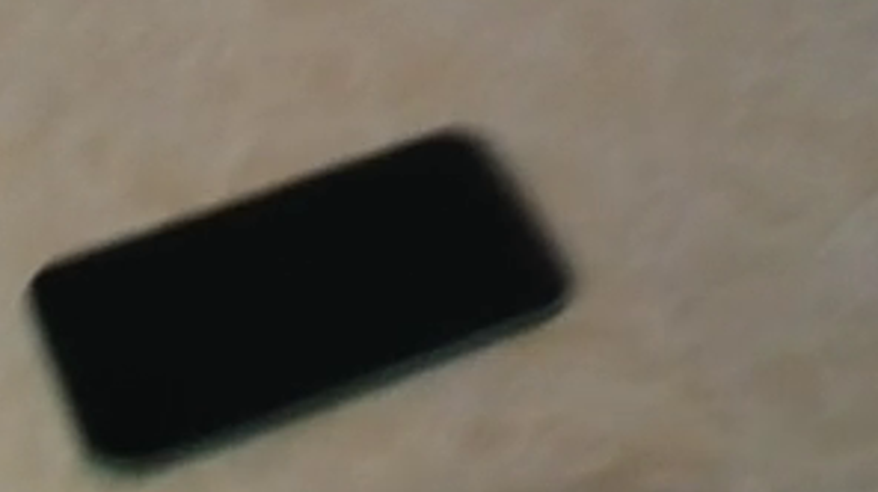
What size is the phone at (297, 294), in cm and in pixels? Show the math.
Physical size: about 14.5 cm
Edge pixels: (61, 379), (530, 211)
Size in pixels = sqrt((530 - 61)^2 + (379 - 211)^2) = 498 px
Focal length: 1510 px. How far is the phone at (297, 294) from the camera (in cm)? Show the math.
Distance = focal length * physical size / size in pixels = 1510 * 14.5 / 498 = 44.0 cm
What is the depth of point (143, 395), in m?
0.405
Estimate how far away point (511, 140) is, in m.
0.472
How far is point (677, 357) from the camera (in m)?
0.418
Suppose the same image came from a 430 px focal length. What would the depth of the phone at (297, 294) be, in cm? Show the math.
Distance = focal length * physical size / size in pixels = 430 * 14.5 / 498 = 12.5 cm
